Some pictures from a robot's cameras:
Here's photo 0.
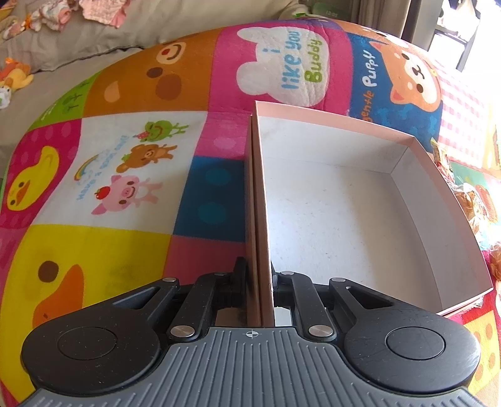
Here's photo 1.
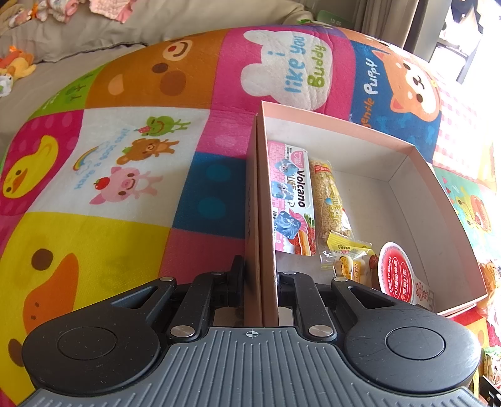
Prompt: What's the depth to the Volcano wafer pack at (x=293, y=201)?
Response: Maybe 188 mm.

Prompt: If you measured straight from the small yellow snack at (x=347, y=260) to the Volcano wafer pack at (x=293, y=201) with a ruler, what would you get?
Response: It's about 65 mm.

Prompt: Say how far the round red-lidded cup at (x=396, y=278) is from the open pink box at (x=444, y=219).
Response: Just about 89 mm.

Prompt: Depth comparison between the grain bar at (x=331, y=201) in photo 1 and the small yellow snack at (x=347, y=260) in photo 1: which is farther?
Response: The grain bar is the farther one.

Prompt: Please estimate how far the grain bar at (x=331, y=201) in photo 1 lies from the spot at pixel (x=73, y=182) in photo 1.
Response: Close to 265 mm.

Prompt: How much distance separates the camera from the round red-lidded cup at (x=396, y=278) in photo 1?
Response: Somewhere near 145 mm.

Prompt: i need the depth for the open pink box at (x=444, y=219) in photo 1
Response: It's about 166 mm away.

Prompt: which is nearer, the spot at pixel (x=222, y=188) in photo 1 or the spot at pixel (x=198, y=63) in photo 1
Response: The spot at pixel (x=222, y=188) in photo 1, I think.

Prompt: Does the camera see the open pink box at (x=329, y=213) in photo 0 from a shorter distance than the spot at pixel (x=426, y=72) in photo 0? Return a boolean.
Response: True

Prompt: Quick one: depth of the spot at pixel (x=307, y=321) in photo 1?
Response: Its depth is about 63 mm.

